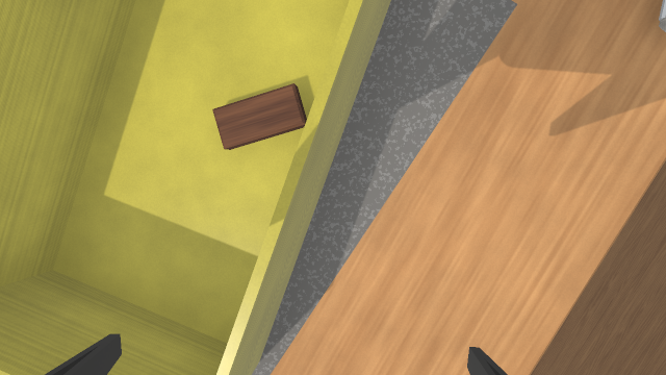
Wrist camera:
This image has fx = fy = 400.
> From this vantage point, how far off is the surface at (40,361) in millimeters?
178 millimeters
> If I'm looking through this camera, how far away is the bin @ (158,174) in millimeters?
245 millimeters
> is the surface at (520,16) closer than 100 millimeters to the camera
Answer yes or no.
no
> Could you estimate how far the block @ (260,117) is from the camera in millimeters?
223 millimeters
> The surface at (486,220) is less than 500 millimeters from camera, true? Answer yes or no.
yes
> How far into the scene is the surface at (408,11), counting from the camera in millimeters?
226 millimeters
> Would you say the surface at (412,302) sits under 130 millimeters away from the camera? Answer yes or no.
no
